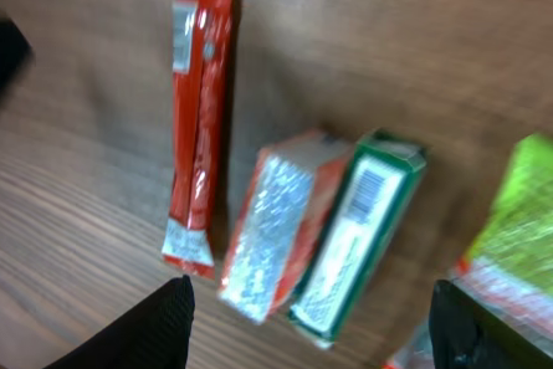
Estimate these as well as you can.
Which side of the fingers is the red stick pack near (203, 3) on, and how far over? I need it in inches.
Something like 2.0 inches left.
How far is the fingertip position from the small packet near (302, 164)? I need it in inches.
About 2.3 inches.
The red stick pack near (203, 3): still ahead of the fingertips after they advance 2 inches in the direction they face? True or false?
true
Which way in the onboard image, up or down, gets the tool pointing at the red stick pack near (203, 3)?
Go up.
